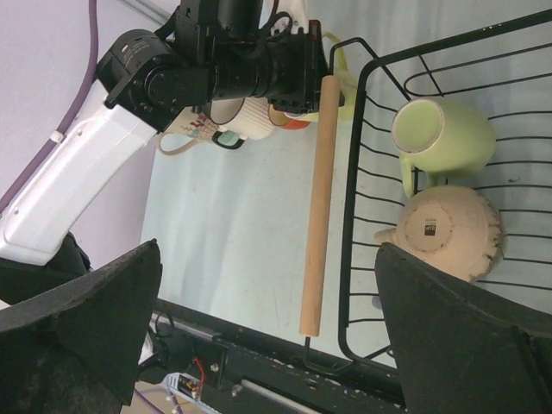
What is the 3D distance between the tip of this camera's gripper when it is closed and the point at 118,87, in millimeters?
224

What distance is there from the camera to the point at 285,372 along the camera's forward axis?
0.57 meters

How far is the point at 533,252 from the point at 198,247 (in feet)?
1.80

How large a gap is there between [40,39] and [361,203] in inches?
29.02

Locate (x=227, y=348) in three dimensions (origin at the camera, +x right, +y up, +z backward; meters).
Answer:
(-0.085, -0.247, -0.644)

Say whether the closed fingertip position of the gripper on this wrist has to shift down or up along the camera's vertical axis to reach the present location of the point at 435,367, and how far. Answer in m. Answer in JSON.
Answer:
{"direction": "down", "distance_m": 0.025}

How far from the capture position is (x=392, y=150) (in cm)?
52.3

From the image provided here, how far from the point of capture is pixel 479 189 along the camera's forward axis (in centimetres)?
44.0

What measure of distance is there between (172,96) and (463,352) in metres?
0.29

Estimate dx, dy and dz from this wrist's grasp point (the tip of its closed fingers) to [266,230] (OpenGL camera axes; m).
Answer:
(-0.012, -0.024, -0.489)

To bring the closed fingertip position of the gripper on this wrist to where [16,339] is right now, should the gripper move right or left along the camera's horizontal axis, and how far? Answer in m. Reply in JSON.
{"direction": "left", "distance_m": 0.041}

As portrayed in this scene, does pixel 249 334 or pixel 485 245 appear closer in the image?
pixel 485 245

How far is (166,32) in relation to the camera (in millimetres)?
335

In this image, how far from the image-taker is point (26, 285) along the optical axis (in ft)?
1.15

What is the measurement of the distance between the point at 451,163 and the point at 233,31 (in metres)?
0.25

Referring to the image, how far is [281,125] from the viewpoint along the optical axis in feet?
1.92

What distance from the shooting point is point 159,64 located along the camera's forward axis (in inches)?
11.78

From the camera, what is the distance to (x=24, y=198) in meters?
0.33

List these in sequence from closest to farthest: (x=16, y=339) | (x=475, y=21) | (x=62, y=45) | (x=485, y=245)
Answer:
(x=16, y=339), (x=485, y=245), (x=475, y=21), (x=62, y=45)

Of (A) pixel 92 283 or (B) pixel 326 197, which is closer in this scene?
(A) pixel 92 283

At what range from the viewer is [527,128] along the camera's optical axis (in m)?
0.42

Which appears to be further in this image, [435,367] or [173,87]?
[173,87]

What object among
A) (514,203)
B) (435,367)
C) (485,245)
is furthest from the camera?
(514,203)

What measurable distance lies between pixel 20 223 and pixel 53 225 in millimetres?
26

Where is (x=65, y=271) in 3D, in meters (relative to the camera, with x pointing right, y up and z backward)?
(-0.220, -0.067, -0.383)

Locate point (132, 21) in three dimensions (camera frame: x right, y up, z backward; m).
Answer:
(-0.360, 0.465, -0.919)

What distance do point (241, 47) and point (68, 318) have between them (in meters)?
0.32
